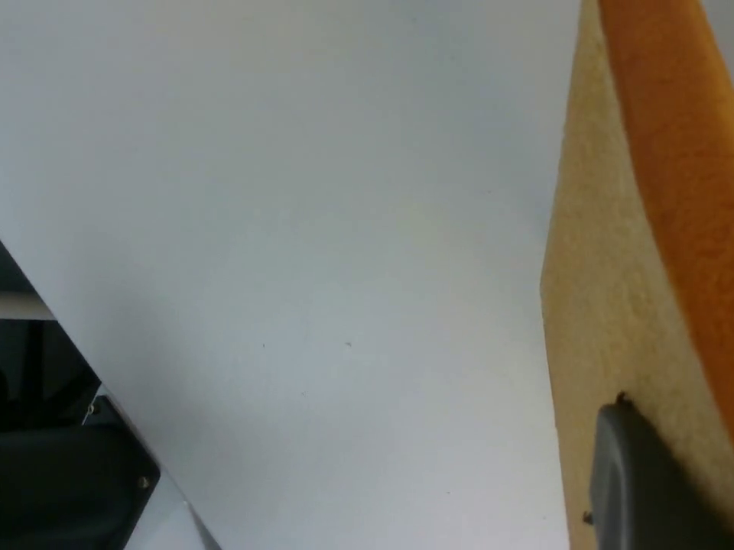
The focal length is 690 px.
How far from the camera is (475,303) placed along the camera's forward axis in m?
0.303

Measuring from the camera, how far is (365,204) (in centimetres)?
34.7

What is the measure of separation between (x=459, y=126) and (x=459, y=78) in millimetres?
23

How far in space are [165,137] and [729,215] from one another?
42.3 centimetres

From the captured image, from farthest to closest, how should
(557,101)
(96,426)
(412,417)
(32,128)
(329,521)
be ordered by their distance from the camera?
(32,128)
(96,426)
(329,521)
(412,417)
(557,101)

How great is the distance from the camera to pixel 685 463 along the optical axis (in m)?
0.080

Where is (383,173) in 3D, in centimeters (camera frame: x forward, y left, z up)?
(34.2, -0.8, 5.0)

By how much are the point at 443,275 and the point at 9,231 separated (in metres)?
0.415

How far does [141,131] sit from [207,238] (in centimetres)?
10.5

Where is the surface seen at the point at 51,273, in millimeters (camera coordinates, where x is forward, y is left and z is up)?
(530, 233, 1)

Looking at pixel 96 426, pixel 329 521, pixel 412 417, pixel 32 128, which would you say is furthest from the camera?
pixel 32 128

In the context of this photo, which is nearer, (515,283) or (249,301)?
(515,283)

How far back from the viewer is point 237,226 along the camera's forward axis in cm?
40.6

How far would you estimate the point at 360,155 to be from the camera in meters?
0.352

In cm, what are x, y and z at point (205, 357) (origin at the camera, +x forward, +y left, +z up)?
(41.3, 9.5, -4.8)

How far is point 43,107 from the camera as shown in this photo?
0.560 meters

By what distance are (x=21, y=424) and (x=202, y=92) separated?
1158 mm

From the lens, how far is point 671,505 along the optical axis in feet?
0.256

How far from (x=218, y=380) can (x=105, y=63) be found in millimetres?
256

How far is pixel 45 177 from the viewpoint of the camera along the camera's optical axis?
1.798 ft

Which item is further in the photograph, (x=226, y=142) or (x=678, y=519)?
(x=226, y=142)

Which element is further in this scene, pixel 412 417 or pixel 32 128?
pixel 32 128

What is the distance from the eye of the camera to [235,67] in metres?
0.419
